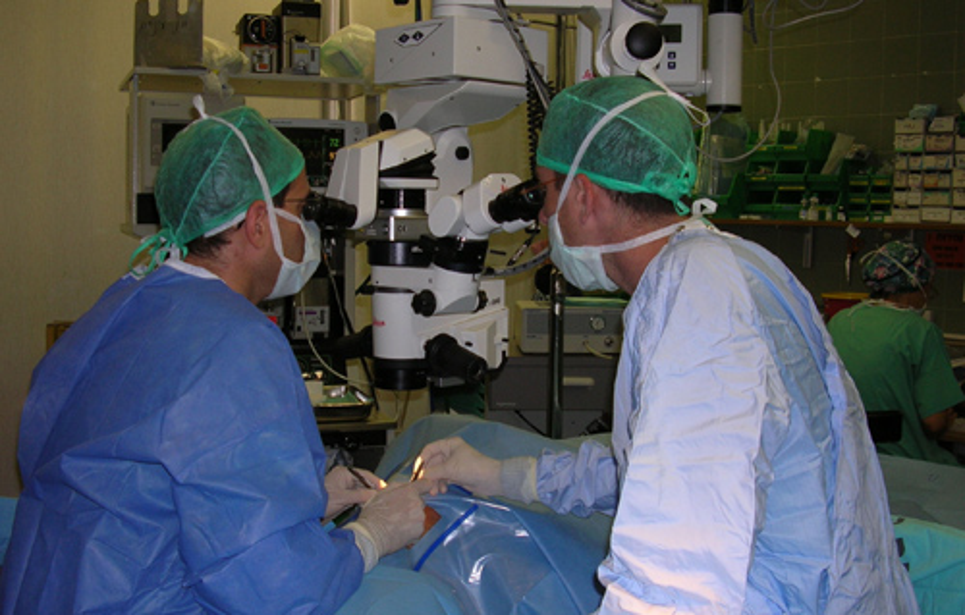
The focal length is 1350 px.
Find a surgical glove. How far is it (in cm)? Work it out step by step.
Pixel: (477, 471)
Edges: (423, 459), (535, 482)
Span in pixels = √((535 − 423)² + (482 − 459)²) = 114 px
Physical span ≈ 19.2 cm
Depth = focal length × physical span ÷ span in pixels = 1350 × 19.2 ÷ 114 = 227.4 cm
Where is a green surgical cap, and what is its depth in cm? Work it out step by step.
Pixel: (622, 139)
Edges: (547, 114), (695, 160)
Span in pixels = √((695 − 547)² + (160 − 114)²) = 155 px
Physical span ≈ 21.5 cm
Depth = focal length × physical span ÷ span in pixels = 1350 × 21.5 ÷ 155 = 187.3 cm
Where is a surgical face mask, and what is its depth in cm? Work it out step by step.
Pixel: (309, 230)
Edges: (199, 97), (305, 282)
Span in pixels = √((305 − 199)² + (282 − 97)²) = 213 px
Physical span ≈ 33.2 cm
Depth = focal length × physical span ÷ span in pixels = 1350 × 33.2 ÷ 213 = 210.4 cm
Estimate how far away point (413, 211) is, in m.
2.216
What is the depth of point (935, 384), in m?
3.361
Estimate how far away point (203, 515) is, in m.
1.747
